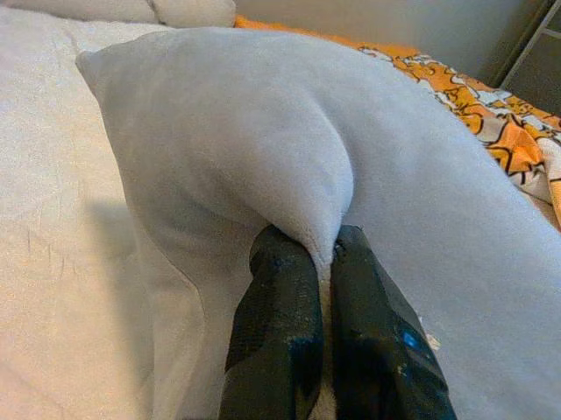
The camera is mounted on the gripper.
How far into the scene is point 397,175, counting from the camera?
From the viewpoint of this photo, point 397,175 is 11.4 centimetres away.
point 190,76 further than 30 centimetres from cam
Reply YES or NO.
NO
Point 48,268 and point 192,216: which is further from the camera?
Between point 48,268 and point 192,216, the one lying at greater depth is point 48,268.
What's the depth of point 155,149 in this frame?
The z-distance from the camera to point 155,149 is 14.1 centimetres.
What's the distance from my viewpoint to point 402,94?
In camera coordinates, point 402,94 has a depth of 14.1 centimetres.
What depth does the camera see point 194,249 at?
The depth of point 194,249 is 13.6 centimetres.
